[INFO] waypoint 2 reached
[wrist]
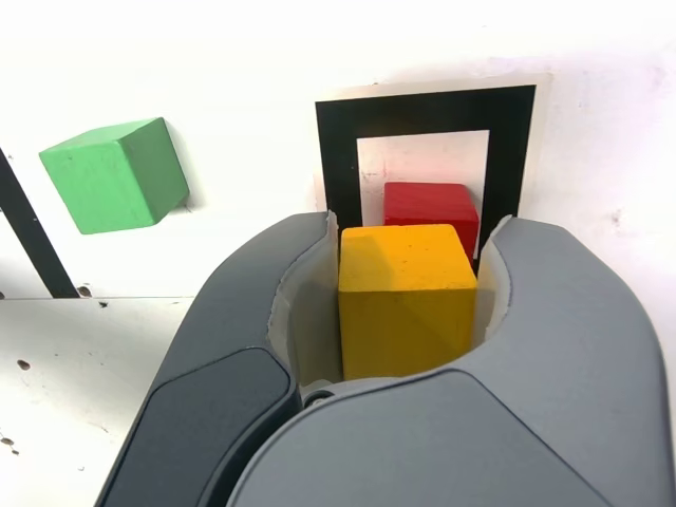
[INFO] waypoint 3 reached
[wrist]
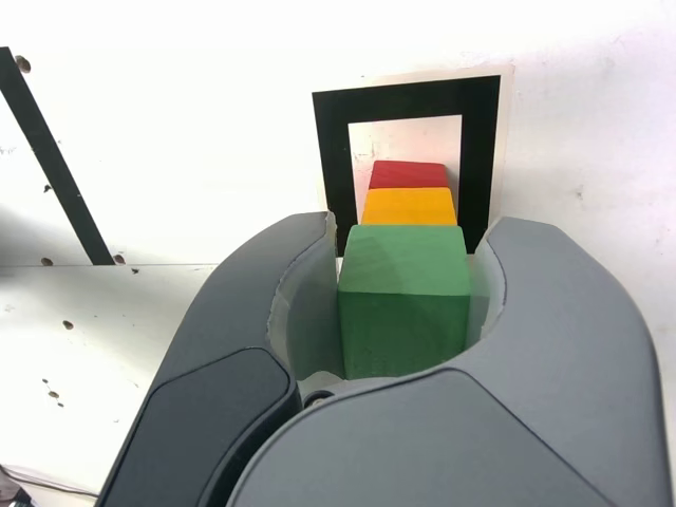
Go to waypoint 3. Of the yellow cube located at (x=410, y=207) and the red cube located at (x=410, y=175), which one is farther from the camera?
That's the red cube.

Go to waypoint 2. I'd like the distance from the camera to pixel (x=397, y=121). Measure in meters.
Looks like 0.191 m.

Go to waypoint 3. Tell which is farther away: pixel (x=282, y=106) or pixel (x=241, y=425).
My answer is pixel (x=282, y=106).

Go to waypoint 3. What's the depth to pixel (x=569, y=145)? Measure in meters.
Pixel (x=569, y=145) sits about 0.218 m away.

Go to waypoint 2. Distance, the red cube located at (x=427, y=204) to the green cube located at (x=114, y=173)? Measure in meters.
About 0.135 m, straight-line.

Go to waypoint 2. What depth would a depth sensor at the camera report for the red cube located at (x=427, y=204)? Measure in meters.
Somewhere near 0.183 m.

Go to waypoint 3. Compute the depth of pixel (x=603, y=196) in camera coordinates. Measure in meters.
Estimated at 0.230 m.

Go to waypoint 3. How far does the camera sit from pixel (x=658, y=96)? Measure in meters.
Close to 0.201 m.

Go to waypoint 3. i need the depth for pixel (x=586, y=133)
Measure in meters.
The depth is 0.214 m.

